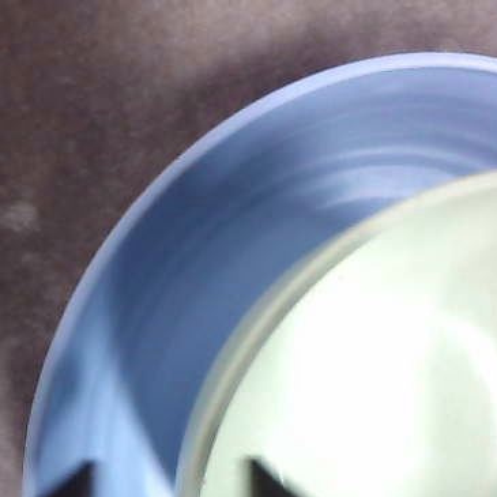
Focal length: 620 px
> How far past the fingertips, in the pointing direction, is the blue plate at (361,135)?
5.9 centimeters
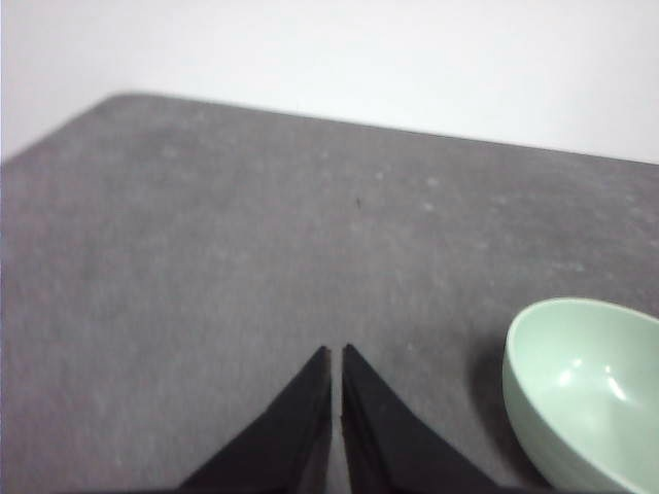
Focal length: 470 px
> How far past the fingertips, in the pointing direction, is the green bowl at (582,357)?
14.2 centimeters
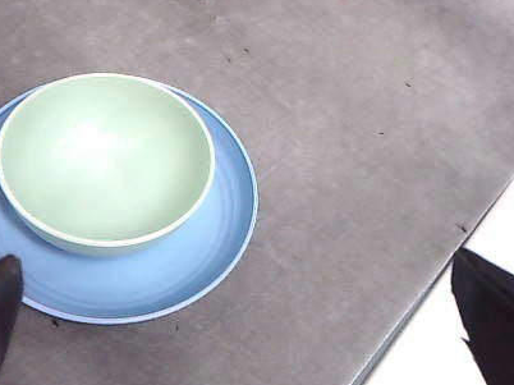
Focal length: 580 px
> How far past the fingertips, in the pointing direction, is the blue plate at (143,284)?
21.7 centimeters
